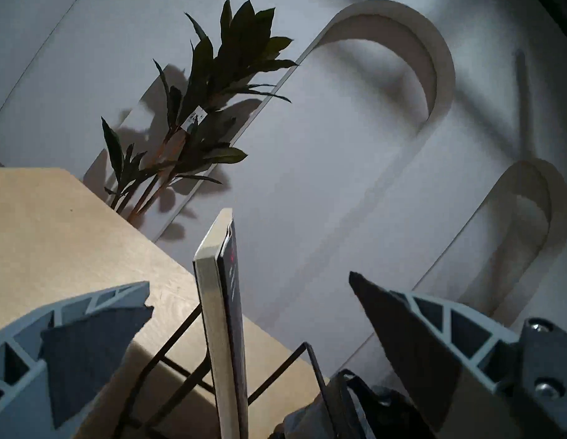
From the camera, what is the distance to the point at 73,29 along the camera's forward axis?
4.748 feet

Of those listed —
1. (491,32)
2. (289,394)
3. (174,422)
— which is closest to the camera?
(174,422)

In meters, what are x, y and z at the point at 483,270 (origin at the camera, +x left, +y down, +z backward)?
(-1.338, 0.349, -1.977)

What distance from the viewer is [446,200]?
65.27 inches

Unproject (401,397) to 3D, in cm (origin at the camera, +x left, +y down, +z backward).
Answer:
(-17.5, 26.0, -43.0)

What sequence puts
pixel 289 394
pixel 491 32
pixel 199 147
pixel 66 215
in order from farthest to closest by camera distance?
1. pixel 491 32
2. pixel 199 147
3. pixel 289 394
4. pixel 66 215

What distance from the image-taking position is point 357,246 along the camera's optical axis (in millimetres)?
1653

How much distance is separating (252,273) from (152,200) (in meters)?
0.737

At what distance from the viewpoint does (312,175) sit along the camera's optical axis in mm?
1757

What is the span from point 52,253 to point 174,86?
4.255 feet

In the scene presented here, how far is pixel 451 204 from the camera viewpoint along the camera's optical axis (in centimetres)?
166.5

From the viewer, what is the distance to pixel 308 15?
4.633ft

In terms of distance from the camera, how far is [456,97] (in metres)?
1.566

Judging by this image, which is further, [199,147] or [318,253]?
[318,253]

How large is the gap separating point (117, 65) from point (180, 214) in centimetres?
92.4

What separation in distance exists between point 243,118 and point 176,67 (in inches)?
16.69

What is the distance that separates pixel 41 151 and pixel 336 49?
71.97 inches

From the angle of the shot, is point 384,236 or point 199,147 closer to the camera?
point 199,147

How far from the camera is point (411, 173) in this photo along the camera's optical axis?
1.613 m

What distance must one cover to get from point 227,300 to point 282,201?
161.7 centimetres

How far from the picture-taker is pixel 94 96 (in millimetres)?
1532

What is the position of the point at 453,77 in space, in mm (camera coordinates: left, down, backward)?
(-939, -765, -1563)
